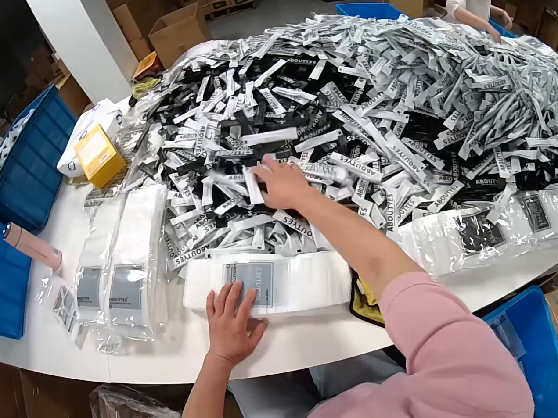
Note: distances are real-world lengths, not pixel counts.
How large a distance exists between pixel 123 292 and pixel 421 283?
0.529m

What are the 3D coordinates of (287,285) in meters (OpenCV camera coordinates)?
(0.014, 0.138, 0.471)

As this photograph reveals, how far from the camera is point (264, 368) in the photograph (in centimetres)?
42.6

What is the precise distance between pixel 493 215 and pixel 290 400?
0.603m

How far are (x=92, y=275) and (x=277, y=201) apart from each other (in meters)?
0.463

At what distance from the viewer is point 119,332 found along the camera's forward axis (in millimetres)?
446

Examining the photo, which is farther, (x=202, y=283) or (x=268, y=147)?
(x=268, y=147)

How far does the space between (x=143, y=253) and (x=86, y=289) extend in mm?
194

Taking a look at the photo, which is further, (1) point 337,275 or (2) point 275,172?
(2) point 275,172

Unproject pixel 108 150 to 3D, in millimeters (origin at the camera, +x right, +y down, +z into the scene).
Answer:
(-514, -183, 682)

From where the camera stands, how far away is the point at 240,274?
50.2 centimetres

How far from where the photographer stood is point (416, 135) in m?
0.598

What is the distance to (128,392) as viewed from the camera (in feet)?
1.780

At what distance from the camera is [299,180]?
0.507 meters

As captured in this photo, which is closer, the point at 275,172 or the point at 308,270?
the point at 308,270

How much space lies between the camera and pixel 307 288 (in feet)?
1.507

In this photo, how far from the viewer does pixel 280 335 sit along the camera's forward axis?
18.35 inches

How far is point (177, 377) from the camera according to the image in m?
0.467

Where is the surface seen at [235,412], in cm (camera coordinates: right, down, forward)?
(-14.5, 62.5, 65.0)

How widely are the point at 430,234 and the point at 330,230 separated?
0.219 m

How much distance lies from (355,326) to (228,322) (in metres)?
0.238
